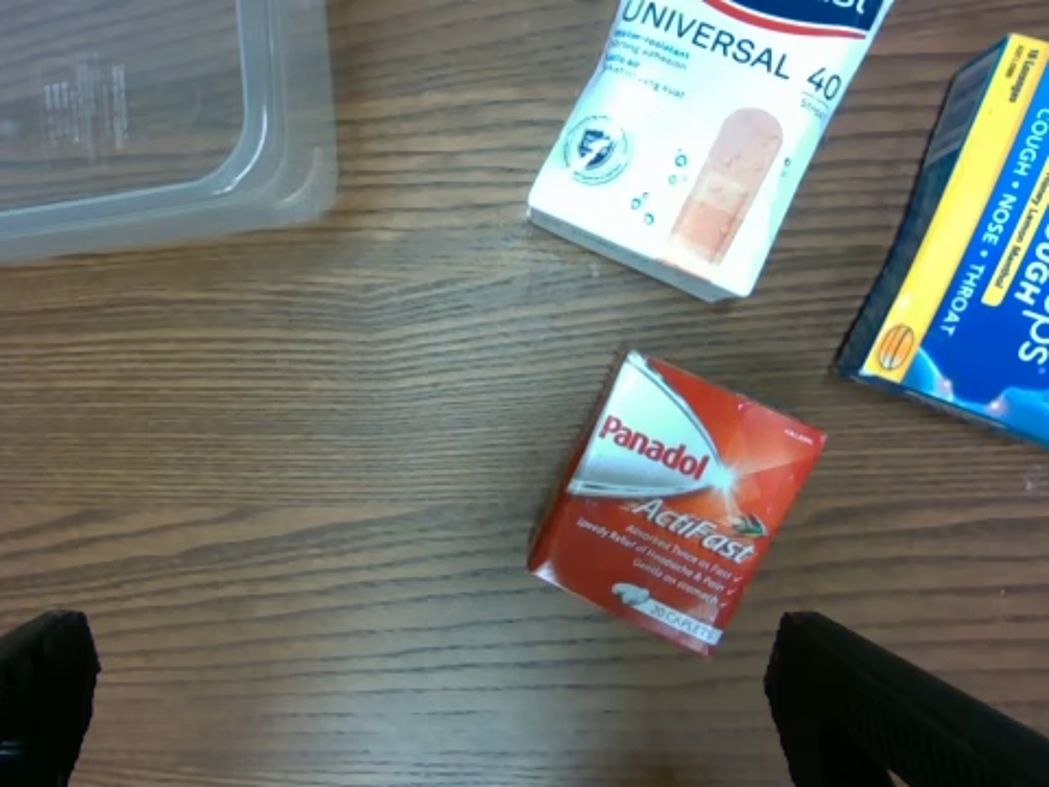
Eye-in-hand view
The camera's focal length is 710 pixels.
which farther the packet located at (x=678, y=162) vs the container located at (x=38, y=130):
The container
